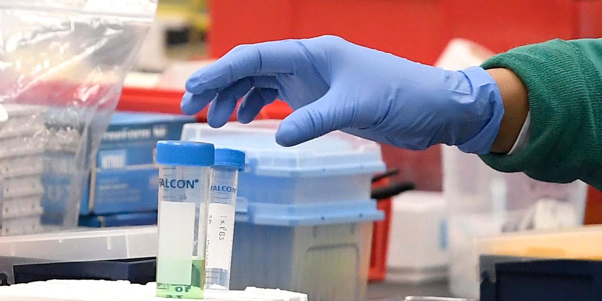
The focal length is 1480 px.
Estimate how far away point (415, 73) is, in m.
1.054
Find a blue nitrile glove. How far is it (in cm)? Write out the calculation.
Position in the image: (350, 94)
Endpoints: (191, 77), (501, 113)
Span in the image = sqrt((501 - 191)^2 + (113 - 77)^2) = 312 px
Physical span: about 22.2 cm
Distance = focal length * physical span / span in the image = 1480 * 22.2 / 312 = 105.3 cm
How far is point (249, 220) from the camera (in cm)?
119.8
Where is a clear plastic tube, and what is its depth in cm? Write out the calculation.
Position in the image: (222, 217)
Endpoints: (216, 288), (228, 149)
Span in the image = sqrt((228 - 216)^2 + (288 - 149)^2) = 140 px
Physical span: about 9.6 cm
Distance = focal length * physical span / span in the image = 1480 * 9.6 / 140 = 101.5 cm
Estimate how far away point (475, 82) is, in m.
1.075
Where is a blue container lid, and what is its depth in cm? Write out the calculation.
Position in the image: (307, 213)
Endpoints: (236, 213), (383, 213)
Span in the image = 383 - 236 = 147 px
Physical span: about 12.0 cm
Distance = focal length * physical span / span in the image = 1480 * 12.0 / 147 = 120.8 cm
